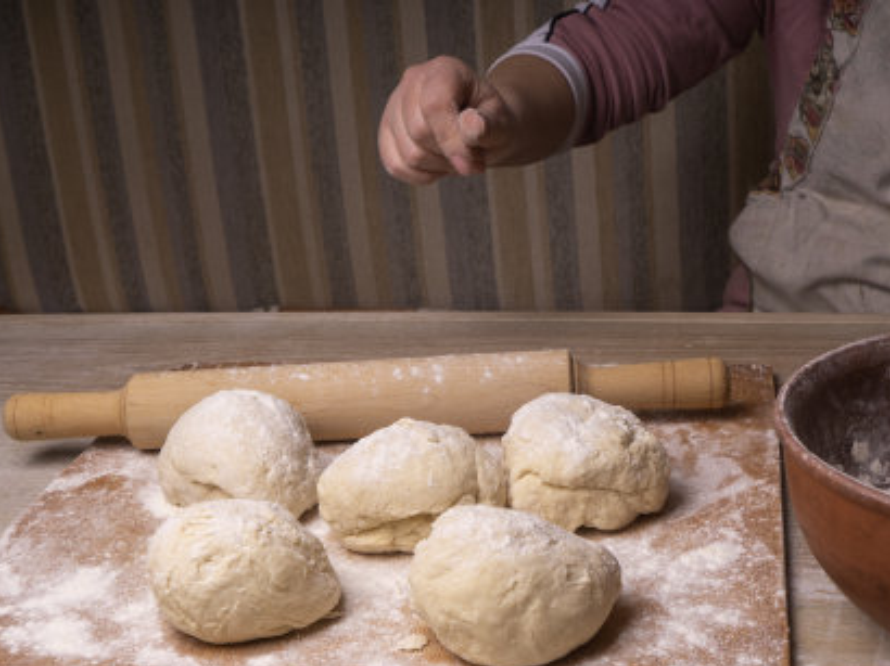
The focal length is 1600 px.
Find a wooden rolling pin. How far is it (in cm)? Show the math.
Pixel: (383, 395)
Opposite edges: (5, 408), (767, 376)
Apparent span = √((767 - 5)² + (408 - 376)²) = 763 px
Actual span ≈ 48.4 cm
Distance from the camera = focal length · actual span / apparent span = 1600 · 48.4 / 763 = 101.5 cm
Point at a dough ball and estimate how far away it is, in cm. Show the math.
Pixel: (511, 586)
Opposite edges: (411, 571), (615, 602)
Apparent span = √((615 - 411)² + (602 - 571)²) = 206 px
Actual span ≈ 10.1 cm
Distance from the camera = focal length · actual span / apparent span = 1600 · 10.1 / 206 = 78.4 cm
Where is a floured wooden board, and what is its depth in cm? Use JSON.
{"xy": [372, 645], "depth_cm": 81.5}
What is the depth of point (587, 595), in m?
0.788
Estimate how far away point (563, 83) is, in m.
1.273
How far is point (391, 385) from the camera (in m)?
1.012
